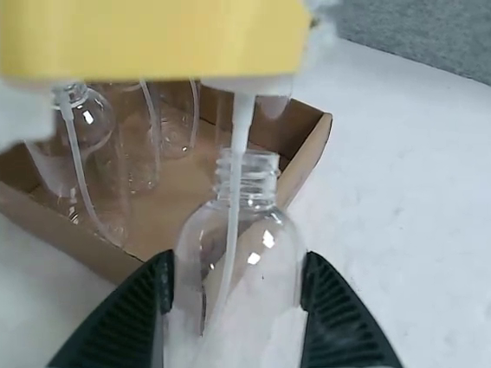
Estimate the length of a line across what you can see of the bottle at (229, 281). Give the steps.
True size ~ 4.1 cm
Edge pixels: (175, 281), (299, 283)
Size in pixels = sqrt((299 - 175)**2 + (283 - 281)**2) = 124 px
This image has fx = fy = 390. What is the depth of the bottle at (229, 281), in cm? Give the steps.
Depth = focal length * true size / size in pixels = 390 * 4.1 / 124 = 12.9 cm
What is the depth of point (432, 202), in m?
0.288
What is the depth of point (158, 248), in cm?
24.2
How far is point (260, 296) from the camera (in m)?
0.125
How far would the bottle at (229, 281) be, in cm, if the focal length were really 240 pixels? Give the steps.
Depth = focal length * true size / size in pixels = 240 * 4.1 / 124 = 7.9 cm
